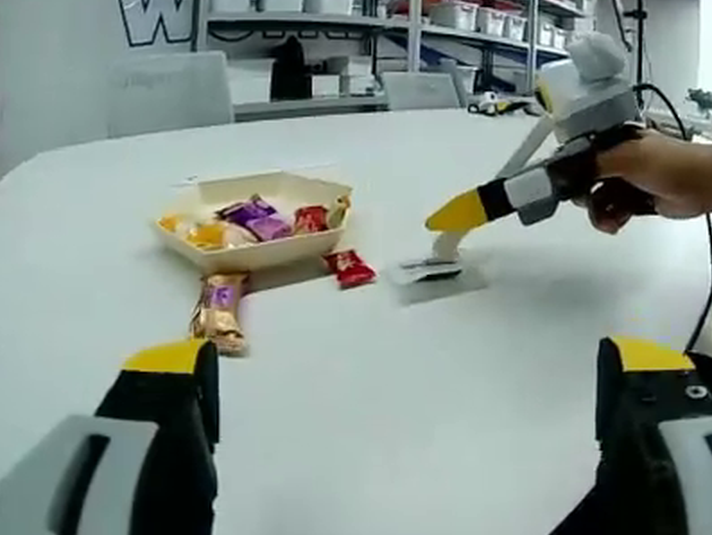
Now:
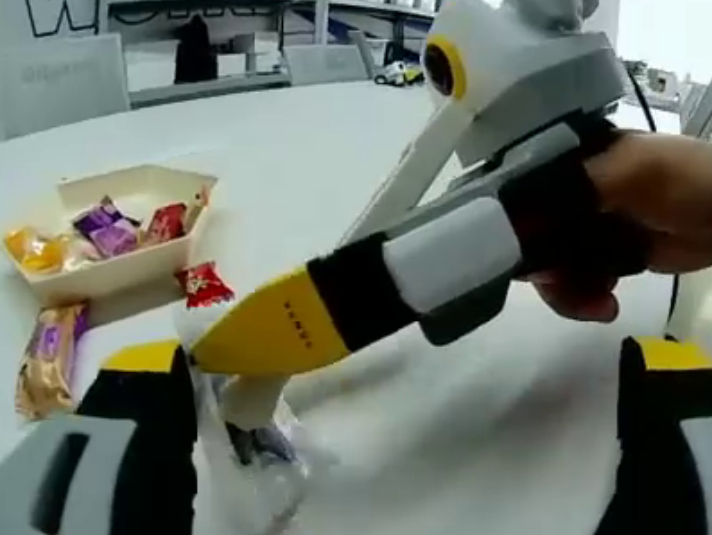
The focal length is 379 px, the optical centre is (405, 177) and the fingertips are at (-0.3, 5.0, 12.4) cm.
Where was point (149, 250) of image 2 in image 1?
[306, 236]
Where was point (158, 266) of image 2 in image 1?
[313, 249]
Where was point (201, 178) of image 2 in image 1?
[338, 187]
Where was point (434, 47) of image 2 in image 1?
[537, 87]
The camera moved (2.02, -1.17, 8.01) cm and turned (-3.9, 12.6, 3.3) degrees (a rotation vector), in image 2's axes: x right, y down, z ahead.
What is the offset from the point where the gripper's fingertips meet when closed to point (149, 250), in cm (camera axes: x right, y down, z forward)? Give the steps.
In image 1: (306, 236)
Lens distortion: too large to triangulate
Estimated depth ~ 18.4 cm
Right of the camera ~ -15.1 cm
Down from the camera ~ 4.3 cm
Offset = (right, down, depth) - fingertips = (-15.1, 4.3, 18.4) - (-0.3, 5.0, 12.4) = (-14.8, -0.7, 6.0) cm
Would closing now pinch that exact spot? no
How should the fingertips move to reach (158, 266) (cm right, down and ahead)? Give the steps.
In image 1: (313, 249)
Lens distortion: too large to triangulate
Estimated depth ~ 19.5 cm
Right of the camera ~ -15.4 cm
Down from the camera ~ 5.5 cm
Offset = (right, down, depth) - fingertips = (-15.4, 5.5, 19.5) - (-0.3, 5.0, 12.4) = (-15.1, 0.5, 7.1) cm
Would closing now pinch that exact spot? no
